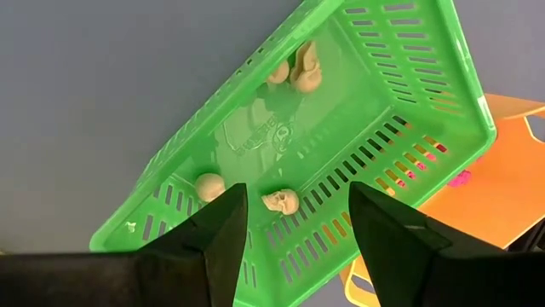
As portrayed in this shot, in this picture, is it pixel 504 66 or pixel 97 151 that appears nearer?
pixel 97 151

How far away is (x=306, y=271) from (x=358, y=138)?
87 mm

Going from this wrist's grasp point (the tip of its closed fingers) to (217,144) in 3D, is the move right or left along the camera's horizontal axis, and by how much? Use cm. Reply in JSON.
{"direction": "left", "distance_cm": 4.0}

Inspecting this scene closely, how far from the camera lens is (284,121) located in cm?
15.8

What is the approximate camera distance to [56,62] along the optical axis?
4.57 inches

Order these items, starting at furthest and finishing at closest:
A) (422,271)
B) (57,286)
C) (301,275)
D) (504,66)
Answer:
1. (504,66)
2. (301,275)
3. (422,271)
4. (57,286)

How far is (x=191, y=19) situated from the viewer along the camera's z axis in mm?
123

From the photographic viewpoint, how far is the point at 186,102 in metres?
0.139

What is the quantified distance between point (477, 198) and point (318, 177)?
5.13 inches

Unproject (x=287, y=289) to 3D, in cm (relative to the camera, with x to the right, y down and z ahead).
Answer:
(1.0, 7.8, 16.0)

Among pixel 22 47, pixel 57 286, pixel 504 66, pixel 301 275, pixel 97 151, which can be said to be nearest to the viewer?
pixel 57 286

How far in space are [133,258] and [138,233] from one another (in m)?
0.089

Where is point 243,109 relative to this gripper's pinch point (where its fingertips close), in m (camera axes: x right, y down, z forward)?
(-0.025, -0.042, 0.038)

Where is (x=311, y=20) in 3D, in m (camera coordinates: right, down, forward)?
(0.012, -0.039, 0.081)

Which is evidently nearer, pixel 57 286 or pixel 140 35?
pixel 57 286

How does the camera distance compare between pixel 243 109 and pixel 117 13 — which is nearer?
pixel 117 13

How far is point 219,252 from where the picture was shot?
0.069 metres

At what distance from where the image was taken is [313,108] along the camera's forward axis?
0.160 meters

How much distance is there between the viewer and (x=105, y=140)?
137 millimetres

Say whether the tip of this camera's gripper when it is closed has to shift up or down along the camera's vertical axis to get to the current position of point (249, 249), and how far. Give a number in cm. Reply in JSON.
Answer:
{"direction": "down", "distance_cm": 4.0}

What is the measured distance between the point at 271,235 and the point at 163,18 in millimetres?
139

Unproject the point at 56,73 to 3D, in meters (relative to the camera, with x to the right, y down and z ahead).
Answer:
(-0.092, -0.034, 0.118)

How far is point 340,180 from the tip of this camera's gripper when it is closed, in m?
0.072

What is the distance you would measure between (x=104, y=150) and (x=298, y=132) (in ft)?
0.340

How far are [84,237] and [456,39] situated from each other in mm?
204

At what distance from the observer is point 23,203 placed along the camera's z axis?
0.140 metres

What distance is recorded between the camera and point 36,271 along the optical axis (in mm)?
36
